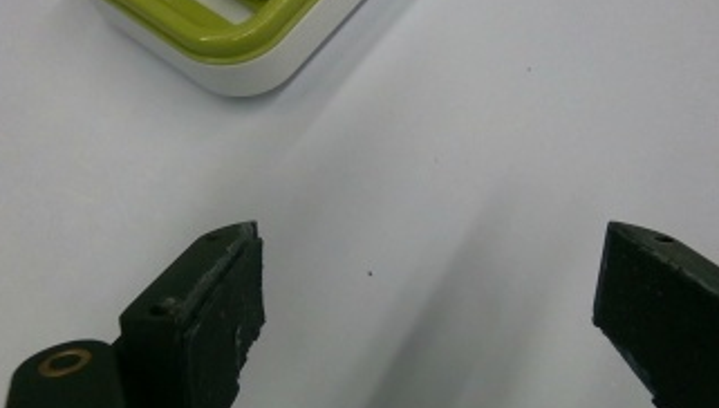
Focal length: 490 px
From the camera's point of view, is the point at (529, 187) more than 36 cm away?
Nope
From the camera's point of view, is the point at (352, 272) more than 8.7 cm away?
Yep
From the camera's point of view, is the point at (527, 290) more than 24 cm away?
Nope
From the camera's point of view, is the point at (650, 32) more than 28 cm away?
Nope
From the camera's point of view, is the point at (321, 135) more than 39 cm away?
Nope
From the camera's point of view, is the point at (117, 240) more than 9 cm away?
Yep
